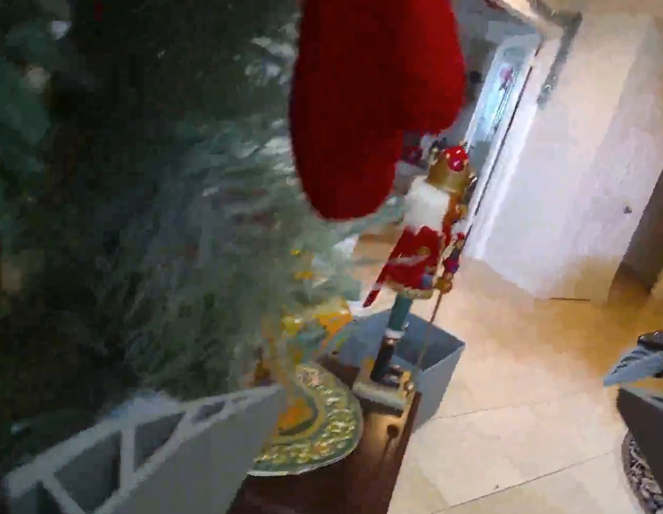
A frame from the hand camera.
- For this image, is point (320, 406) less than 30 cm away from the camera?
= nope
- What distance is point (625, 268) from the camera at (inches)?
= 188
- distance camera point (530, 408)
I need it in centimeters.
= 216
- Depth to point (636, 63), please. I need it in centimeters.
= 315
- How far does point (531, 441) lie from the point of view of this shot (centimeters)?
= 192
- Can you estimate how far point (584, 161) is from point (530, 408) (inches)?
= 83
